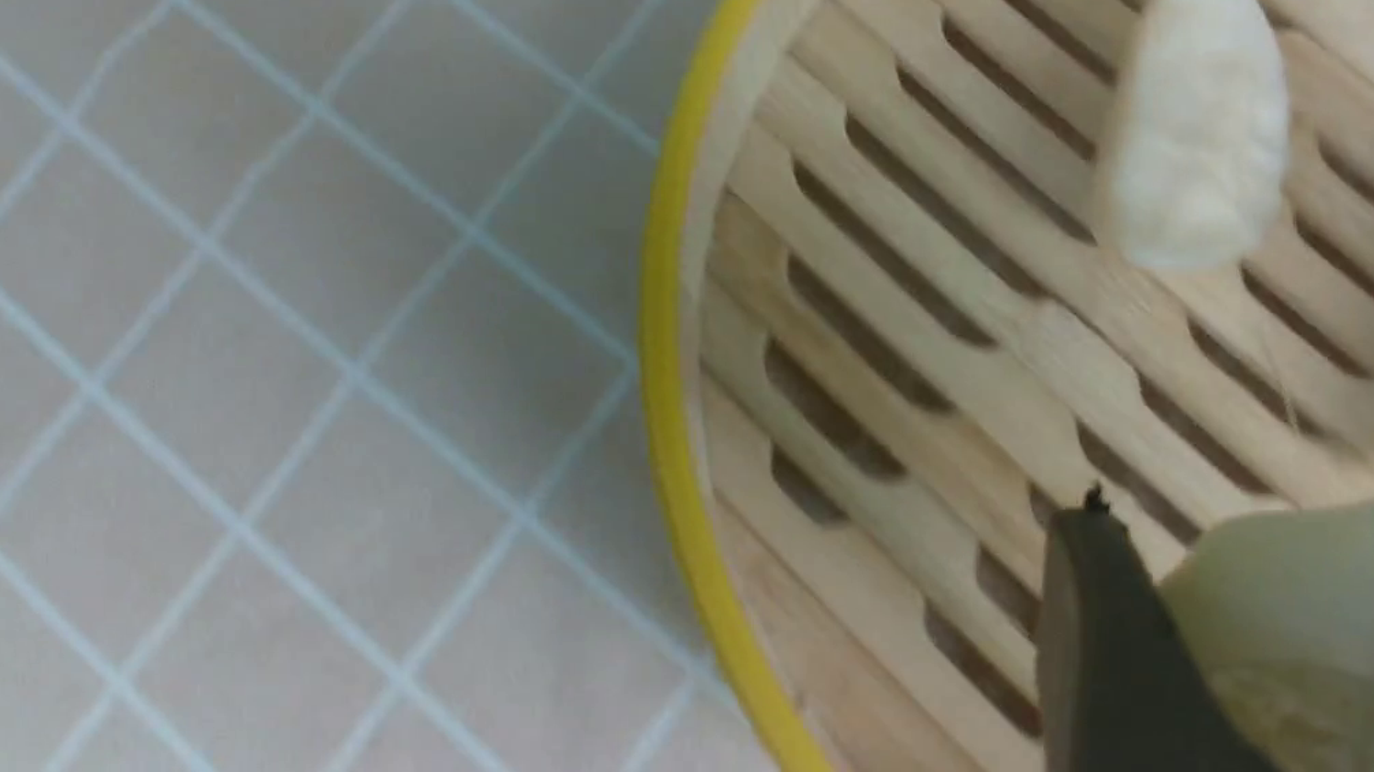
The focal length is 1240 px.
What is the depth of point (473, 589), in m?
0.26
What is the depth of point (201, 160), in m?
0.29
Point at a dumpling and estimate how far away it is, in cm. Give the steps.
Position in the image: (1195, 138)
Endpoints: (1116, 96), (1288, 125)
Apparent size = sqrt((1288 - 1116)^2 + (125 - 96)^2) = 174 px
Actual size ≈ 3.2 cm
Depth = focal length * actual size / apparent size = 1240 * 3.2 / 174 = 22.8 cm
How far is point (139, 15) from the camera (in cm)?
30.1
